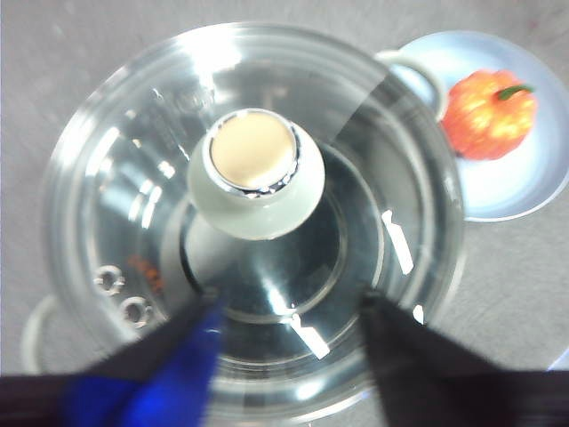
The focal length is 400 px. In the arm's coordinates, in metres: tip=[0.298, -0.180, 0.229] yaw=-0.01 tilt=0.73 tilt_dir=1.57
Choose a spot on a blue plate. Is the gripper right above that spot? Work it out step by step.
Blue plate: at (508, 187)
Where the gripper would land: (293, 342)
Gap right in the picture ~ 0.202 m
Gap up in the picture ~ 0.137 m
Picture right, in the arm's axes = (cos(yaw), sin(yaw)) = (cos(-0.01), sin(-0.01)) = (1.000, -0.010)
Picture up, in the arm's axes = (-sin(yaw), cos(yaw)) = (0.010, 1.000)
Move = gap right * picture right + gap up * picture up = 0.202 * (1.000, -0.010) + 0.137 * (0.010, 1.000) = (0.203, 0.135) m
Target = tip + move = (0.298, -0.180) + (0.203, 0.135) = (0.501, -0.045) m
Distance to move = sqrt(0.203**2 + 0.135**2) = 0.244 m
Lined up (within 0.02 m)? 0.244 >= 0.02, so no
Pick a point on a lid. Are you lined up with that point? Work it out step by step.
Lid: at (364, 242)
Where the gripper would land: (293, 342)
Gap right in the picture ~ 0.052 m
Gap up in the picture ~ 0.064 m
Picture right, in the arm's axes = (cos(yaw), sin(yaw)) = (cos(-0.01), sin(-0.01)) = (1.000, -0.010)
Picture up, in the arm's axes = (-sin(yaw), cos(yaw)) = (0.010, 1.000)
Move = gap right * picture right + gap up * picture up = 0.052 * (1.000, -0.010) + 0.064 * (0.010, 1.000) = (0.053, 0.063) m
Target = tip + move = (0.298, -0.180) + (0.053, 0.063) = (0.351, -0.117) m
Distance to move = sqrt(0.053**2 + 0.063**2) = 0.082 m
Lined up (within 0.02 m)? 0.082 >= 0.02, so no
